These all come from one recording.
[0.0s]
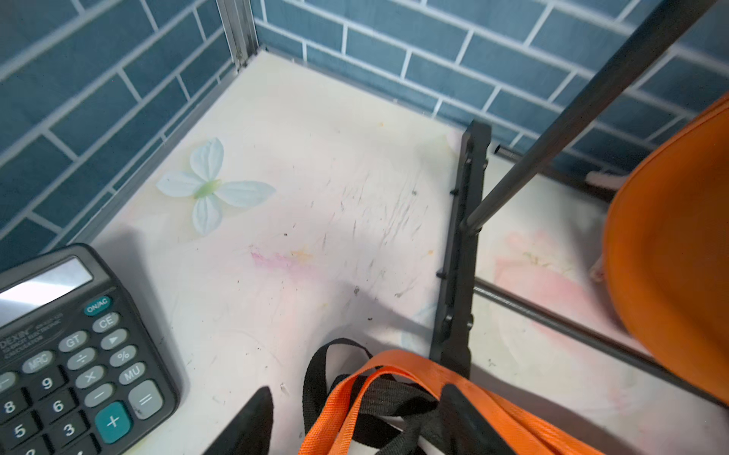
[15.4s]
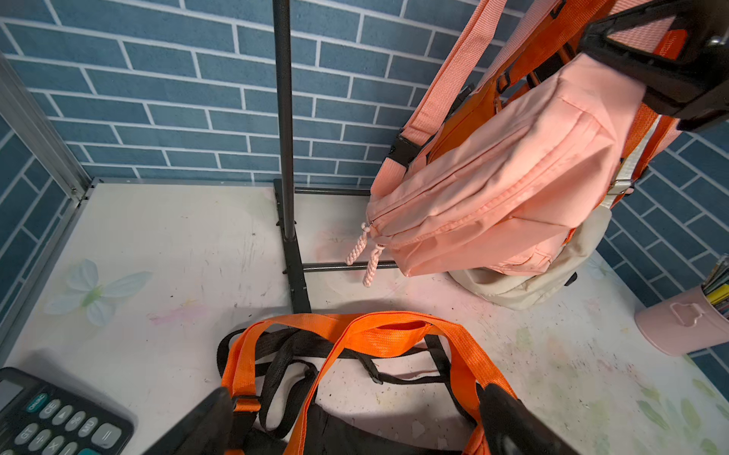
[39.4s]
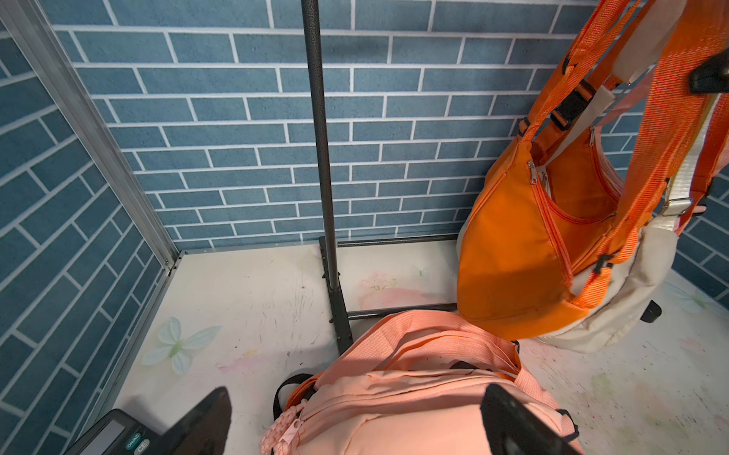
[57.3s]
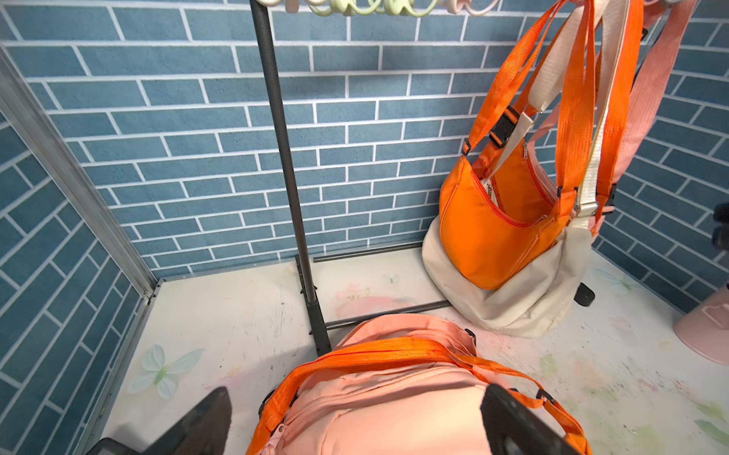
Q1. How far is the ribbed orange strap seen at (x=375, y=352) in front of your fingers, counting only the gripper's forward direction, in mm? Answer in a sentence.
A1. Depth-wise, along the approach, the ribbed orange strap seen at (x=375, y=352) lies in front of the fingers by 195 mm.

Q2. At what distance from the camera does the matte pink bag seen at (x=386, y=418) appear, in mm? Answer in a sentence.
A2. The photo places the matte pink bag seen at (x=386, y=418) at a depth of 269 mm.

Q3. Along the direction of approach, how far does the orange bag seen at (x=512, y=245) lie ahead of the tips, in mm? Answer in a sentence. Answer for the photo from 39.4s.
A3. Along the tool axis, the orange bag seen at (x=512, y=245) sits beyond the tool tip by 295 mm.

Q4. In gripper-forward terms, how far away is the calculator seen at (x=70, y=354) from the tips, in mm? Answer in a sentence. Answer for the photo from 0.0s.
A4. The approach-axis offset between the TCP and the calculator seen at (x=70, y=354) is 66 mm.

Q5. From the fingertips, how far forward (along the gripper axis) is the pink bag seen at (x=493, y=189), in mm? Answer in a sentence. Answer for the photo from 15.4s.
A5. The pink bag seen at (x=493, y=189) lies ahead of the gripper tips, along the gripper axis, by 140 mm.

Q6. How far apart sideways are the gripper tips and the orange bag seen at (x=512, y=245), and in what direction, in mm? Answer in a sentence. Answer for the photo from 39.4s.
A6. The off-center distance of the orange bag seen at (x=512, y=245) from the gripper centerline is 246 mm right.

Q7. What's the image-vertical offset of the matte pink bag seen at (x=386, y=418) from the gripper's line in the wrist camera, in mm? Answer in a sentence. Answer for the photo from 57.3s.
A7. For the arm to point straight at the matte pink bag seen at (x=386, y=418), its up/down shift in the gripper's own frame is 187 mm down.

